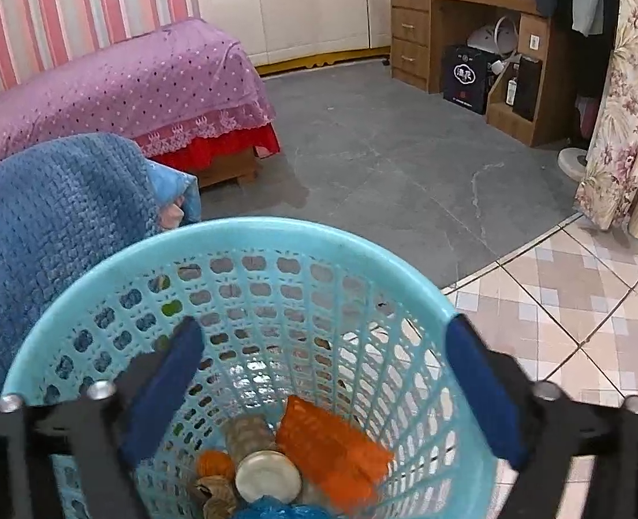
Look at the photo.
<question>please estimate depth for pixel <162, 489></question>
<answer>Roughly 241 millimeters from the viewpoint.</answer>
<question>Distance from camera: which is greater, pixel <319, 389> or pixel <64, 33>?</question>
<answer>That's pixel <64, 33>.</answer>
<question>How far does the camera sit from pixel <186, 416>?</question>
<answer>Its depth is about 295 millimeters.</answer>
<question>Estimate, in the real 3D scene, the distance from pixel <319, 389> to pixel <64, 33>.</question>
<answer>roughly 3110 millimeters</answer>
<question>Who's closer to the camera, pixel <432, 91> or pixel <620, 237>?</question>
<answer>Going with pixel <620, 237>.</answer>
<question>What's the length of the vector from pixel <432, 91> to pixel <186, 416>?</question>
<answer>About 1967 millimeters apart.</answer>
